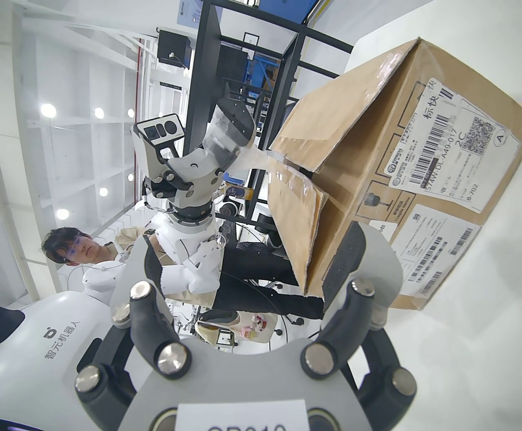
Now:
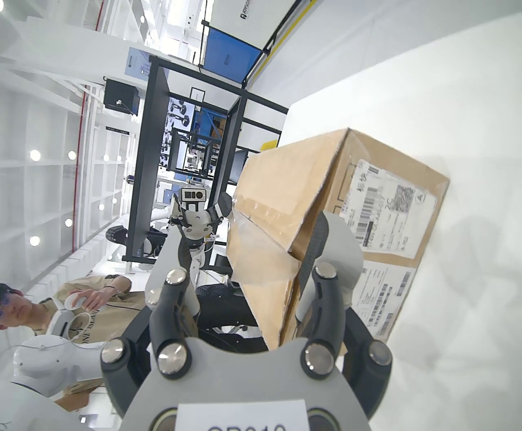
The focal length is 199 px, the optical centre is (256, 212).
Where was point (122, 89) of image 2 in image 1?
[175, 40]
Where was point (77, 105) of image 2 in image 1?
[133, 61]
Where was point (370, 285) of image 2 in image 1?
[420, 235]
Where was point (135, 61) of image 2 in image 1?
[187, 7]
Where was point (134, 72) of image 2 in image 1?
[186, 20]
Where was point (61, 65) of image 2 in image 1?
[116, 19]
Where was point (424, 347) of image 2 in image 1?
[470, 310]
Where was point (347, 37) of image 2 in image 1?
out of view
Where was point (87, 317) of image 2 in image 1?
hidden
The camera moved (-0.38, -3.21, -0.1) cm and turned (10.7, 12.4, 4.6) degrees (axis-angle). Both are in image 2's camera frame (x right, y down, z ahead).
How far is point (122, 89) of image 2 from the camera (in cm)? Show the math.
In image 1: (175, 40)
Lens distortion: too large to triangulate
Depth ≈ 324.3 cm
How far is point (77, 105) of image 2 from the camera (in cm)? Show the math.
In image 1: (133, 61)
Lens distortion: too large to triangulate
Depth ≈ 404.9 cm
